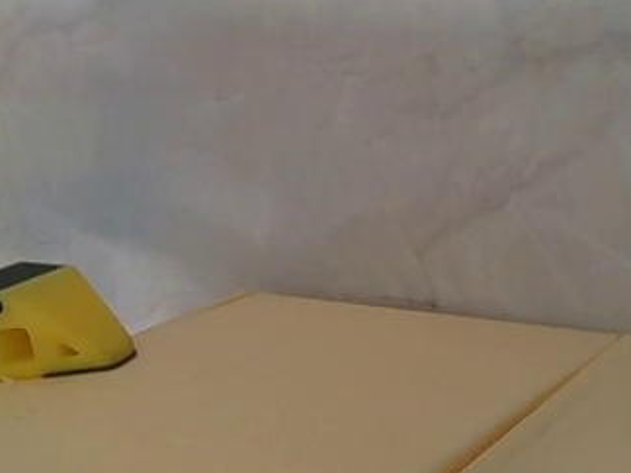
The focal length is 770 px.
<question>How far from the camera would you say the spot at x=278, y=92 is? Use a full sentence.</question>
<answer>The spot at x=278, y=92 appears at a camera distance of 0.289m.</answer>
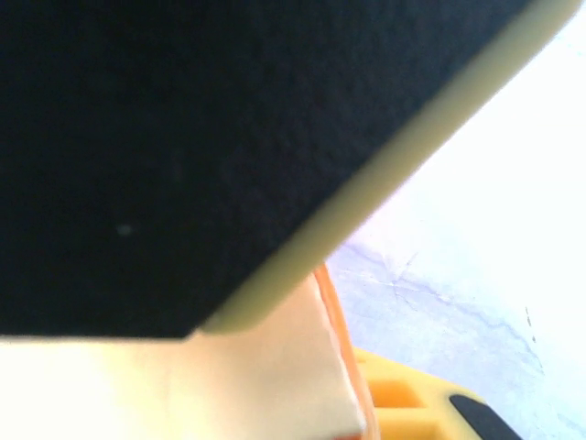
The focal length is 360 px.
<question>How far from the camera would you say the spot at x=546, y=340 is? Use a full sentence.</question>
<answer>The spot at x=546, y=340 appears at a camera distance of 0.167m.</answer>
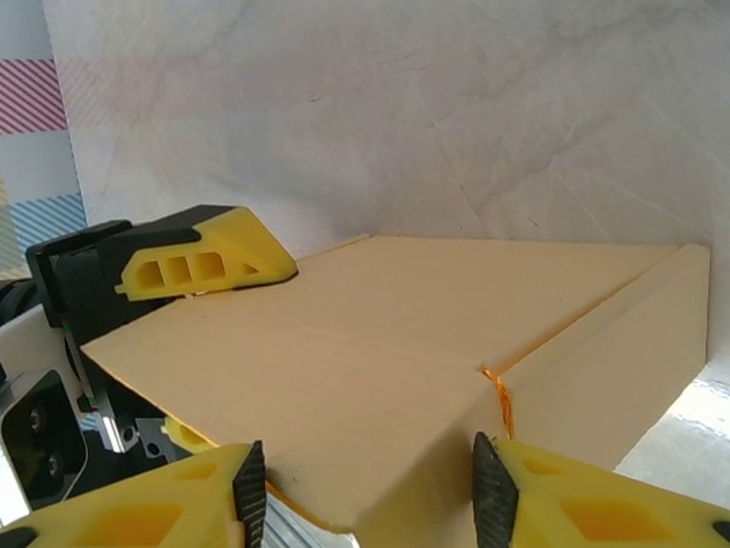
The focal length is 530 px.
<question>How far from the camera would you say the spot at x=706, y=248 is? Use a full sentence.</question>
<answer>The spot at x=706, y=248 appears at a camera distance of 0.157m.</answer>
